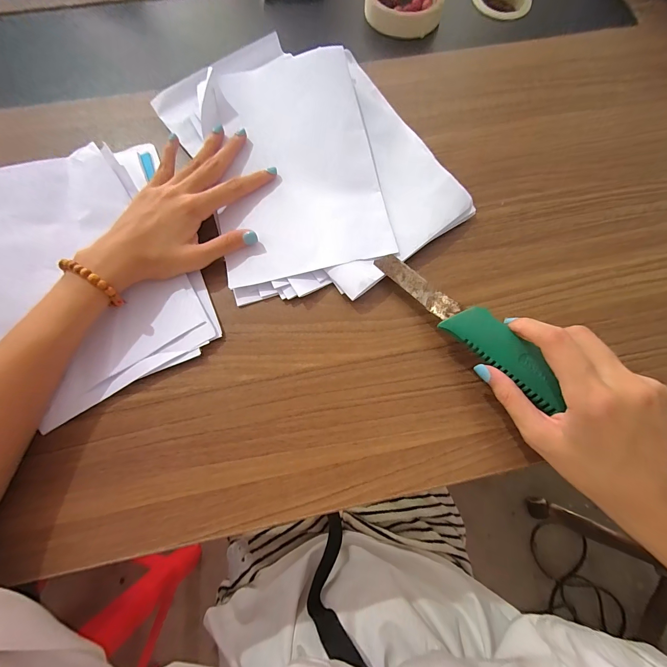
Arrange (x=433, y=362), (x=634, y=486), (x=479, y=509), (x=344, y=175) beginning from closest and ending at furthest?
(x=634, y=486) → (x=433, y=362) → (x=344, y=175) → (x=479, y=509)

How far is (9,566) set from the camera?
205mm

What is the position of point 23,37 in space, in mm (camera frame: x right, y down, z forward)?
(-386, -368, 376)

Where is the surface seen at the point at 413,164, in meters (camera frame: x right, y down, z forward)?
(0.074, -0.156, 0.278)

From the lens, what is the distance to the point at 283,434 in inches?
9.12

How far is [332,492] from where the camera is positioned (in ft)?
0.724

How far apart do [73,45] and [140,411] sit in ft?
1.662

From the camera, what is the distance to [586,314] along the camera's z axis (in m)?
0.260

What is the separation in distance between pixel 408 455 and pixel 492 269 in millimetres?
176

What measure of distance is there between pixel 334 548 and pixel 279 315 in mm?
297

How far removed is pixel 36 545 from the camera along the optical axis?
20.9cm

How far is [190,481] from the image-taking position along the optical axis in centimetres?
22.3

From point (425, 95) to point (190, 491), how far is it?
0.437 meters

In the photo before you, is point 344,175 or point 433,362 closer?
point 433,362

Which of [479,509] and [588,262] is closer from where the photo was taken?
[588,262]

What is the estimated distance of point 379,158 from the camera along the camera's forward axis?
0.277 m

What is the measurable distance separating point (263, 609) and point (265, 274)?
14.74 inches

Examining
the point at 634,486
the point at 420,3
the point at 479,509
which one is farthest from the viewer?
the point at 479,509

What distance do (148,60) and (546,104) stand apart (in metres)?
0.525

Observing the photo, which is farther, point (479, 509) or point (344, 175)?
point (479, 509)

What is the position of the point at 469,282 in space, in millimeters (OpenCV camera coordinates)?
(120, -45, 267)

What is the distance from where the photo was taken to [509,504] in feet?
2.901

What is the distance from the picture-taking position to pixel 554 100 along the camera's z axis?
321mm
